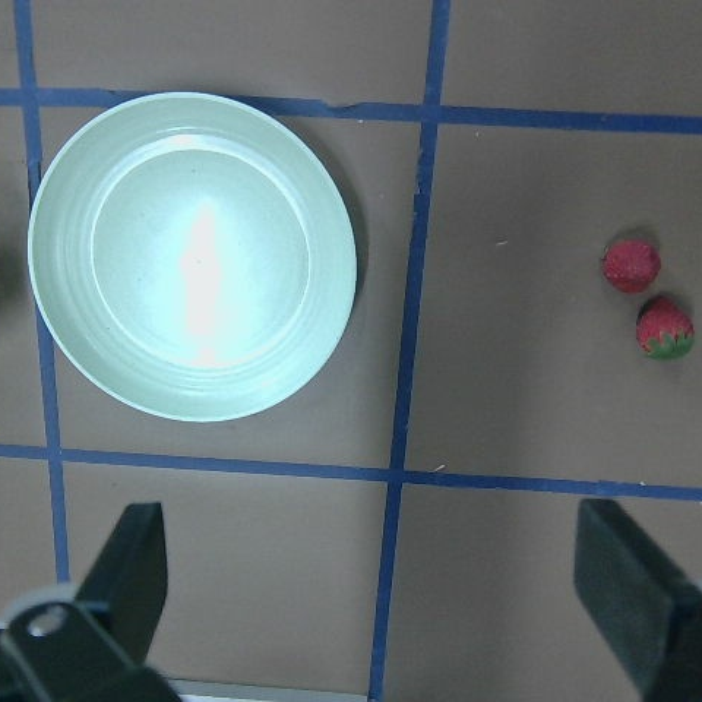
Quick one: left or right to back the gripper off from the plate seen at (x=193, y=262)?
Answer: right
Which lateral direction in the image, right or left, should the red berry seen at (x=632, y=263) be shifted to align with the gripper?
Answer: left
